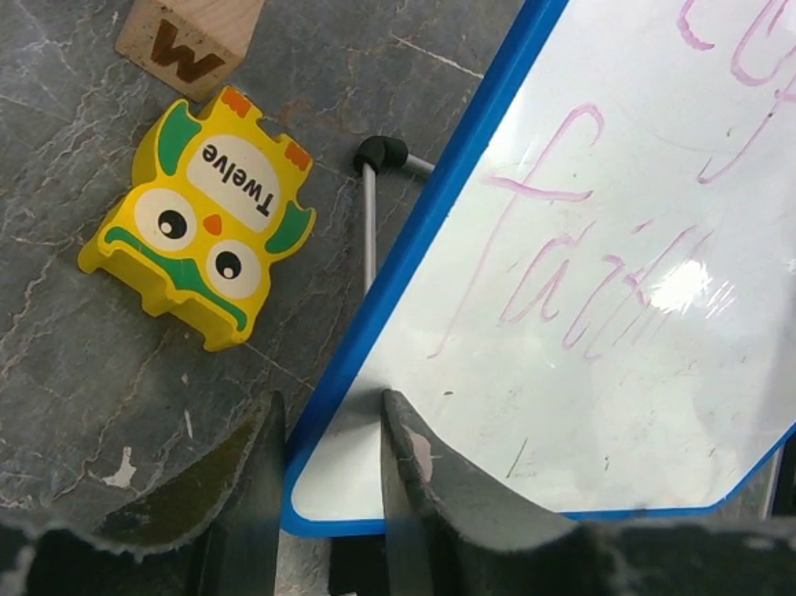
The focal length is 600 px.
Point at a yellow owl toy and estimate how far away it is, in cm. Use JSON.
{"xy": [211, 220], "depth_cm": 16.6}
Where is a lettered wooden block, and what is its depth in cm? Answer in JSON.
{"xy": [186, 37], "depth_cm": 16.5}
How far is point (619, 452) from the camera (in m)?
0.223
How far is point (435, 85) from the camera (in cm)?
27.1
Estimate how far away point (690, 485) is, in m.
0.269
